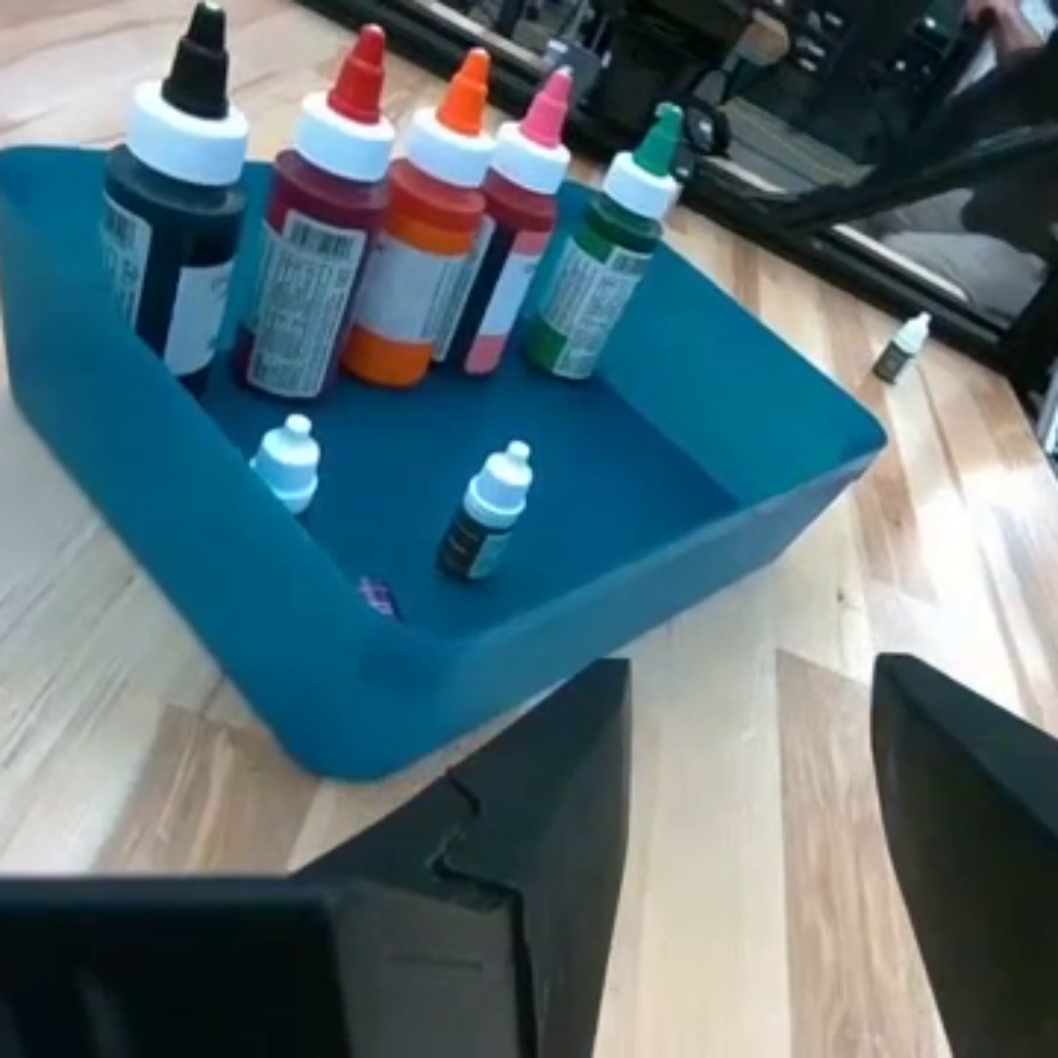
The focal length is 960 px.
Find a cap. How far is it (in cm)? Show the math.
Position in the image: (292, 456)
Edge pixels: (269, 430), (315, 486)
Apparent span = √((315 − 269)² + (486 − 430)²) = 72 px
Physical span ≈ 1.9 cm
Distance = focal length × physical span / apparent span = 960 × 1.9 / 72 = 25.3 cm
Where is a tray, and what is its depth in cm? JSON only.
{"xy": [709, 442], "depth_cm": 42.9}
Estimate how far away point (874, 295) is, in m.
0.76
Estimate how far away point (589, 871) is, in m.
0.08
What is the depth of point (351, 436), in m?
0.33
